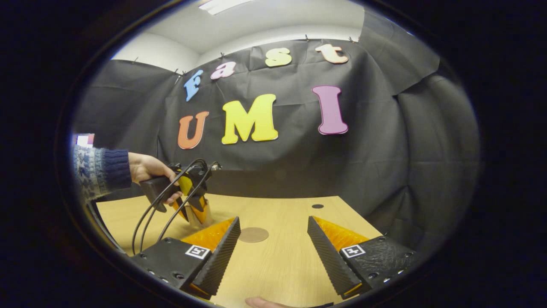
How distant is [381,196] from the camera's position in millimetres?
529

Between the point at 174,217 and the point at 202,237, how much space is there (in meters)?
0.467

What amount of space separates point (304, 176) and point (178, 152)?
967 mm

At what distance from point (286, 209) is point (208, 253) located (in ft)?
1.693

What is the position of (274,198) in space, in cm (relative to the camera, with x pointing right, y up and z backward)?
(0.0, -25.6, -71.9)

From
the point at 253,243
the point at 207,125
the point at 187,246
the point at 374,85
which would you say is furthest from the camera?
the point at 207,125

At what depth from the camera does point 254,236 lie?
31.7 cm

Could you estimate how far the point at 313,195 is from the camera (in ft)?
2.182

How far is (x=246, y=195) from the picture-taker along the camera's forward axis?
761 millimetres

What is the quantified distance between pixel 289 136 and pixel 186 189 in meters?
0.523

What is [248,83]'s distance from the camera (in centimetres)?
77.3

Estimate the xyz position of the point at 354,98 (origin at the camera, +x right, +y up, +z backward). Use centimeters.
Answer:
(41.5, 34.4, -56.2)

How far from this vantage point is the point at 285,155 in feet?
2.217

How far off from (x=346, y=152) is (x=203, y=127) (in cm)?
89.9

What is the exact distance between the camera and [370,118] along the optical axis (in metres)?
0.544

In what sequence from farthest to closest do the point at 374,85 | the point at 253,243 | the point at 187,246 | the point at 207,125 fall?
the point at 207,125
the point at 374,85
the point at 253,243
the point at 187,246

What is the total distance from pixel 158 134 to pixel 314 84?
4.871 ft

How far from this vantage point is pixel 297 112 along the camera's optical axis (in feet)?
2.143

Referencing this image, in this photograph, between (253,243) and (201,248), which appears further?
(253,243)

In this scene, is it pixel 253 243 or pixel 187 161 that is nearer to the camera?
pixel 253 243

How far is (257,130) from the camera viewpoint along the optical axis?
731mm

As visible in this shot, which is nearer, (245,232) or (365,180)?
(245,232)

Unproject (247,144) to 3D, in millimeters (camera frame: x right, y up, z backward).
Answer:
(-149, 78, -749)
